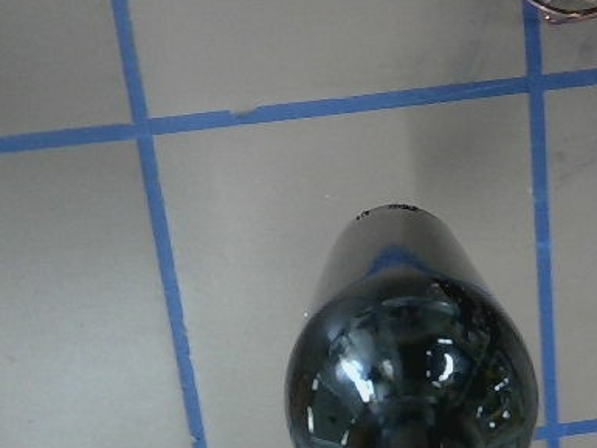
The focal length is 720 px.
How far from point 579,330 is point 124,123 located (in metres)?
0.325

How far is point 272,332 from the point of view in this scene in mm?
479

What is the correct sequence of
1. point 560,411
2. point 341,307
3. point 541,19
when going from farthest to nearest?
point 560,411
point 541,19
point 341,307

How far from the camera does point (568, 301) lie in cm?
47.0

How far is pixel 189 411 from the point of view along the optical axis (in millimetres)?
490

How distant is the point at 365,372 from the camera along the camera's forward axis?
192 millimetres

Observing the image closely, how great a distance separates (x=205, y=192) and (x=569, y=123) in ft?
0.771

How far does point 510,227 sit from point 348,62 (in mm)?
148

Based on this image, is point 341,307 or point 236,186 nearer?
point 341,307

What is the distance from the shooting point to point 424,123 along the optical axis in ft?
1.484

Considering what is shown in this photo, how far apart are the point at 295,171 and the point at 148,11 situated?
0.416 feet

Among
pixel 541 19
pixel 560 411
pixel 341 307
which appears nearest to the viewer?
pixel 341 307

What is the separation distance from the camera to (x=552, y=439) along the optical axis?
488 mm

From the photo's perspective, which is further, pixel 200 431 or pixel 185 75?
pixel 200 431

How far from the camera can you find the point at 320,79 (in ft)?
1.474

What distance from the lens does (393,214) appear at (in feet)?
1.092

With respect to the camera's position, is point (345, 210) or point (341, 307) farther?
point (345, 210)

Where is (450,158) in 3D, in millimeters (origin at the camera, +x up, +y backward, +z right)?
(42, -455, 97)

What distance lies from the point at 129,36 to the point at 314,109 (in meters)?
0.117

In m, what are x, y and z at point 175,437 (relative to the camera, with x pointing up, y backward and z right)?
(-0.146, -0.494, -0.083)

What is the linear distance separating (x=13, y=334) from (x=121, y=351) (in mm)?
69

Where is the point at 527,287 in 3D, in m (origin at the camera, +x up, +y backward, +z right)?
(-0.042, -0.469, 0.153)

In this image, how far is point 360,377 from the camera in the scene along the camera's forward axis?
0.192 m
